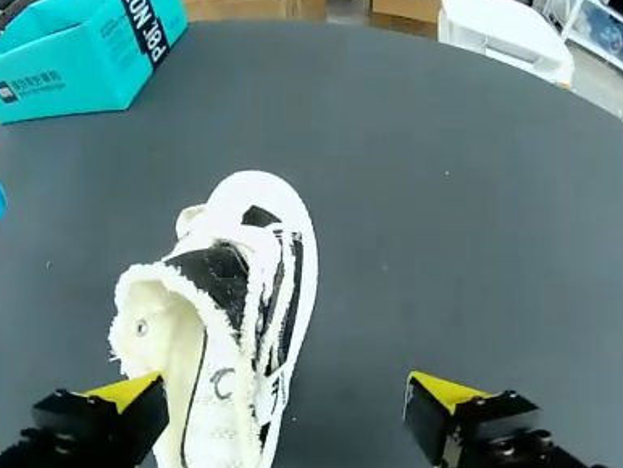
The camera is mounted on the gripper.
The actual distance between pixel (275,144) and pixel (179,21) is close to 0.325 metres.
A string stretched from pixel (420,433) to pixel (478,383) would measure 0.197 metres.
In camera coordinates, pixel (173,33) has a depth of 0.441 metres.
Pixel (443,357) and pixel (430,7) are 1.728 metres apart.
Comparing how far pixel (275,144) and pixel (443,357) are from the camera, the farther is pixel (275,144).
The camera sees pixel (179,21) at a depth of 0.448 metres.
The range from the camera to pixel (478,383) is 0.241 metres.
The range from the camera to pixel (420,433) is 0.088 metres.
